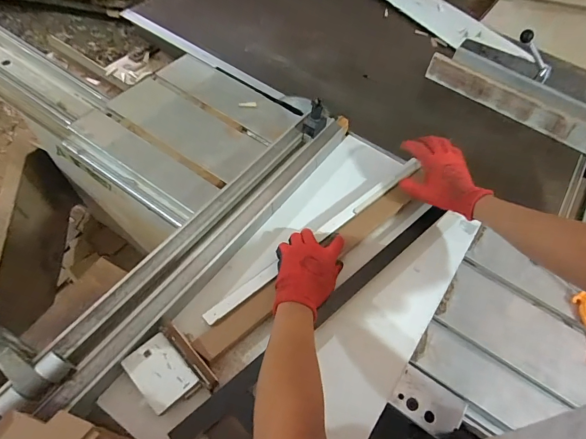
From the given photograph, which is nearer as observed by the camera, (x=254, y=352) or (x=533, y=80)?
(x=254, y=352)

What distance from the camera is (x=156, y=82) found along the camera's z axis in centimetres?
94.9

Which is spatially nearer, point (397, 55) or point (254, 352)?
point (254, 352)

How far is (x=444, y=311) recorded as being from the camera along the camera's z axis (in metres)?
0.631

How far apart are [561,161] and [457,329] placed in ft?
1.856

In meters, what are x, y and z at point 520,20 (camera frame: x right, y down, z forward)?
(0.703, -0.614, 1.138)

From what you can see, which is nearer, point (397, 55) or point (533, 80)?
point (533, 80)

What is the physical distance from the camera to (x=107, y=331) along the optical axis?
0.536 meters

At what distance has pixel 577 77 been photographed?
0.966 meters

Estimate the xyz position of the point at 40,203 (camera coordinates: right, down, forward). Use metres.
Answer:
(-0.887, -0.054, 1.369)

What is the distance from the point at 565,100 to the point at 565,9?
1.858 ft

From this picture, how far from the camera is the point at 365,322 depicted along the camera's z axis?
59.5cm

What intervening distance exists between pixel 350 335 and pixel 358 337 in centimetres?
1.4

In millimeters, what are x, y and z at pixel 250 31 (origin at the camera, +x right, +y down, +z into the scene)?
(-121, -550, 1129)

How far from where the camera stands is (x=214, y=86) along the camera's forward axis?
0.941m

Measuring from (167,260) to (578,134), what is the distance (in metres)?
0.920

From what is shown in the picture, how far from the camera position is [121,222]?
4.683 ft

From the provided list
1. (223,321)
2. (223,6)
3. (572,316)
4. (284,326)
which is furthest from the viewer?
(223,6)

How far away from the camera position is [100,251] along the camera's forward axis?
154.7cm

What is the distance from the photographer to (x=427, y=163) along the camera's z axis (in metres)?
0.662

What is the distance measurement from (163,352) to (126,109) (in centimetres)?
58.7

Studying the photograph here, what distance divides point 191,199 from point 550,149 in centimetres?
85.4

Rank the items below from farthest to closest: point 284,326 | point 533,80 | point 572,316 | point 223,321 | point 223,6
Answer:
point 223,6
point 533,80
point 572,316
point 223,321
point 284,326
